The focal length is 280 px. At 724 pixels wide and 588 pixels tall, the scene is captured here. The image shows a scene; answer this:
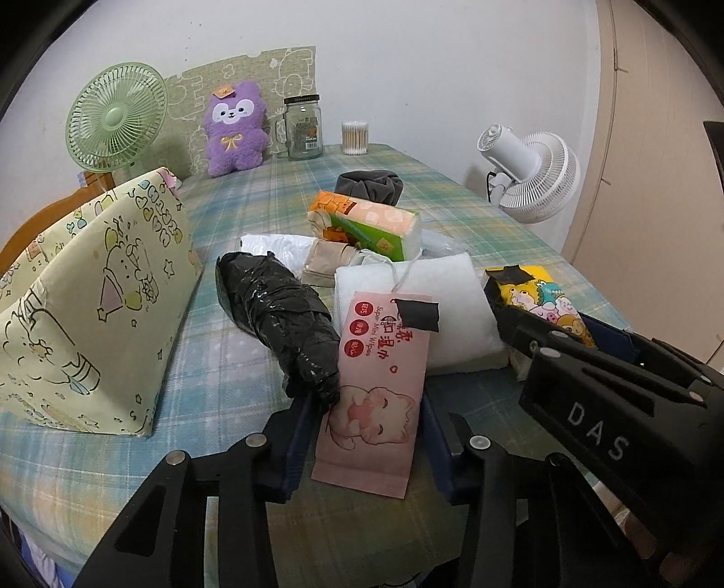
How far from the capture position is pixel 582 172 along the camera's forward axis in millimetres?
753

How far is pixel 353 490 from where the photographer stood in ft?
0.32

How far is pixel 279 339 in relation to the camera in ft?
0.36

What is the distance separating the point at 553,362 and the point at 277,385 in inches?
4.79

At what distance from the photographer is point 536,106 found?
1.903 feet

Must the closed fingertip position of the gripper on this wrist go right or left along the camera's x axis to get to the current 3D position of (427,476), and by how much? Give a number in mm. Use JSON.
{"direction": "right", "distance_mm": 26}

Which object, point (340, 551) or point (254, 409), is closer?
point (340, 551)

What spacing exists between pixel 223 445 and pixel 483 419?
12.4cm

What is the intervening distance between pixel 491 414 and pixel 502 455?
57mm

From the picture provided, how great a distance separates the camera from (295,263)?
0.19 m

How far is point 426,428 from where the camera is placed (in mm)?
98

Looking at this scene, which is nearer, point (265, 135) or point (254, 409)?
point (254, 409)

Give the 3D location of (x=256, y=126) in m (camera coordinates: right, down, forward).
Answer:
(-0.223, -0.390, 0.443)

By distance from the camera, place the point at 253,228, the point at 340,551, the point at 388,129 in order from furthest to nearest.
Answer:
the point at 388,129, the point at 253,228, the point at 340,551

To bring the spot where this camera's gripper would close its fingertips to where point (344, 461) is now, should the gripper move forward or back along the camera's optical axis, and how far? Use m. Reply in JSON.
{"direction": "back", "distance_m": 0.029}

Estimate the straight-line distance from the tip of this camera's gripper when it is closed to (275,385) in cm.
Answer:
4.5

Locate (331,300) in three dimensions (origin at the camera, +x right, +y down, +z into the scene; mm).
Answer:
(-21, -10, 179)

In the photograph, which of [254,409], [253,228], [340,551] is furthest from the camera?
[253,228]

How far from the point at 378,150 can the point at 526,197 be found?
14.86 inches

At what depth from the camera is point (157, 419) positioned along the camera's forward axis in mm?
113

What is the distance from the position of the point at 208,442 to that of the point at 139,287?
0.09 metres

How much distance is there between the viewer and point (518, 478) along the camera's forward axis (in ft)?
0.20

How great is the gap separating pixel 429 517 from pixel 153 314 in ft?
0.56

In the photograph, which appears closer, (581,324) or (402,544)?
(402,544)

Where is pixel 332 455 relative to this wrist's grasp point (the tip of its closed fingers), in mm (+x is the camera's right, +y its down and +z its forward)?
(-13, 22, -27)

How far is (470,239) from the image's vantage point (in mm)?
239

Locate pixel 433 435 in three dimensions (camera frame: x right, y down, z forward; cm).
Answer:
(2.3, 4.0, 8.6)
